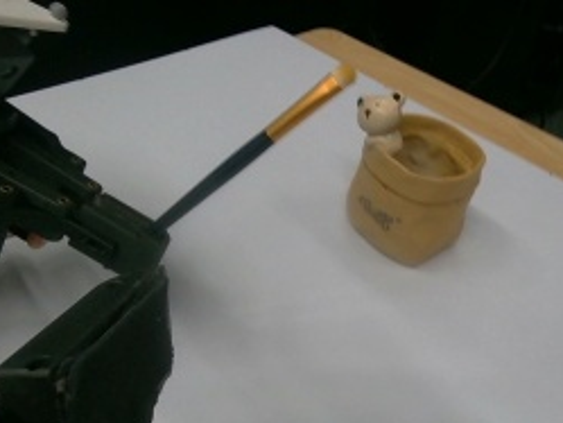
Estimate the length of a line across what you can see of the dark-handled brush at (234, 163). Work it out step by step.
Physical span ≈ 11.5 cm
Edges: (155, 227), (352, 68)
Span in the image = √((352 - 155)² + (227 - 68)²) = 253 px
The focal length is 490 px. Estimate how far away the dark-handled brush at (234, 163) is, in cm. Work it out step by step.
Distance = focal length × physical span / span in the image = 490 × 11.5 / 253 = 22.3 cm
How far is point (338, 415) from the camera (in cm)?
26.7
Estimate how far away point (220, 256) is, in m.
0.343
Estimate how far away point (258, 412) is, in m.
0.265
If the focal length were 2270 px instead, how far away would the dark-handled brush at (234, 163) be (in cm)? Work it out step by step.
Distance = focal length × physical span / span in the image = 2270 × 11.5 / 253 = 103.2 cm
